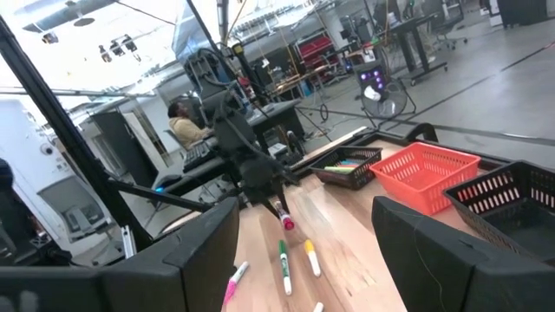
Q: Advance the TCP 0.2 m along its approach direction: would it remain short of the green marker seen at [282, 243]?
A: Yes.
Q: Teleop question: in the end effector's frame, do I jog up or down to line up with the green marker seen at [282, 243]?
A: Down.
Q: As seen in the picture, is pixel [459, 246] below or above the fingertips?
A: Below.
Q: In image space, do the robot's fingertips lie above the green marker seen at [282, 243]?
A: Yes.
